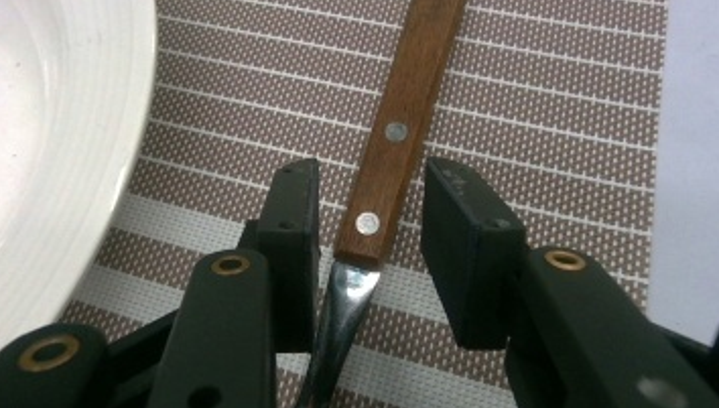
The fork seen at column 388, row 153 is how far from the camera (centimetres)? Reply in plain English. The range from the camera to the fork seen at column 388, row 153 is 12.0cm.
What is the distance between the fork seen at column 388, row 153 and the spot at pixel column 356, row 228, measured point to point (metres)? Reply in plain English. The distance from the fork seen at column 388, row 153 to the spot at pixel column 356, row 228 is 0.023m.
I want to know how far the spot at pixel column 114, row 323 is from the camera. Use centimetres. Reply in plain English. The range from the camera to the spot at pixel column 114, row 323 is 11.8cm.
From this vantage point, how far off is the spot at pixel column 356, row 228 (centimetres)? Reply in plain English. Measured from the camera, the spot at pixel column 356, row 228 is 11.4cm away.
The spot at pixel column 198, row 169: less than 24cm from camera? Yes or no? yes
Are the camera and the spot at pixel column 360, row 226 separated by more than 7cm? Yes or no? yes
